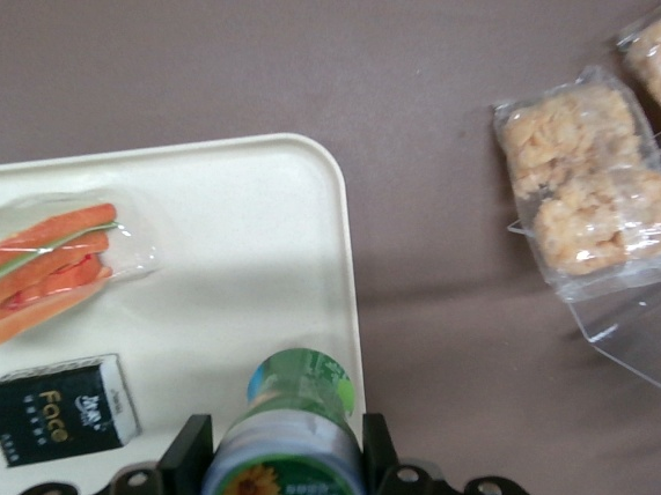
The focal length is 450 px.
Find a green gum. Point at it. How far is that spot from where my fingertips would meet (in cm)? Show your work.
Where the fingertips would meet: at (289, 431), depth ≈ 15.5 cm
Green gum: at (285, 464), depth ≈ 13.2 cm
Ahead = object depth - fingertip depth = 13.2 - 15.5 = -2.3 cm
Right of the fingertips ≈ 0.0 cm
Down from the fingertips ≈ 0.2 cm
Straight-line distance = √(ahead² + right² + down²) = √((-2.3)² + 0.0² + 0.2²) = 2.3 cm
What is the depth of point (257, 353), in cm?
28.1
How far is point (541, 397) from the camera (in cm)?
29.0
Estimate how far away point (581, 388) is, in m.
0.289
